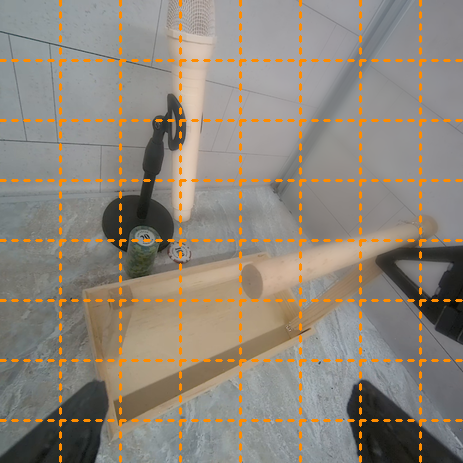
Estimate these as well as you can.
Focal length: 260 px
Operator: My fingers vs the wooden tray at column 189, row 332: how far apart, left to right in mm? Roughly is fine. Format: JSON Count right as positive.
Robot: {"right_mm": -51}
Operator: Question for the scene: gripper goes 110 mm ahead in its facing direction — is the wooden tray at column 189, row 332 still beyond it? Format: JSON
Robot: {"value": true}
